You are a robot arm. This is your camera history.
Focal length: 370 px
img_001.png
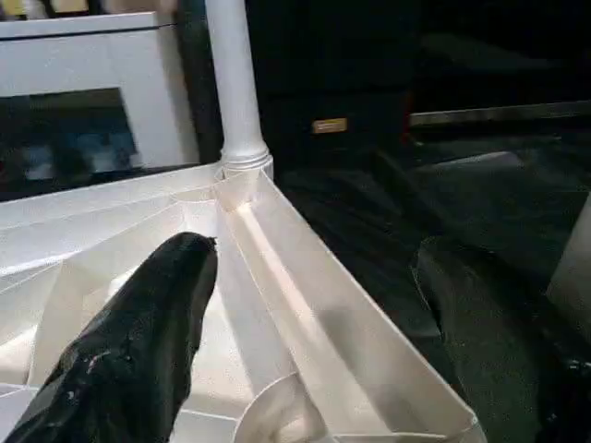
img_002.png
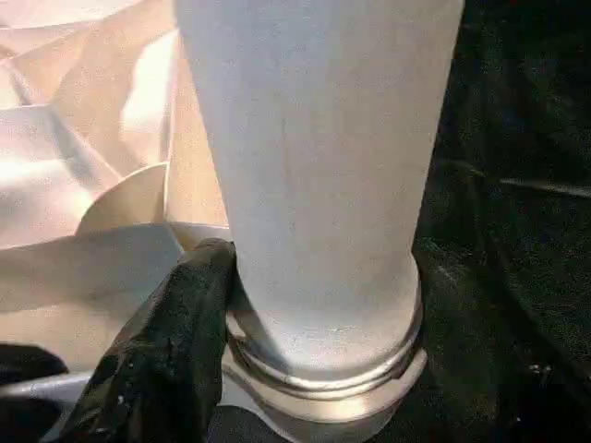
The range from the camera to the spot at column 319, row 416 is 0.081 m.
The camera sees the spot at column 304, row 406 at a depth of 0.082 m.
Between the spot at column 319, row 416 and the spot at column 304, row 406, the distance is 0.004 m.
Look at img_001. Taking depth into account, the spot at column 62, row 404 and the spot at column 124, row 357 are 0.010 m apart.
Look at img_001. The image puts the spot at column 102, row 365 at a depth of 0.055 m.
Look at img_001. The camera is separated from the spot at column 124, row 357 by 0.057 m.
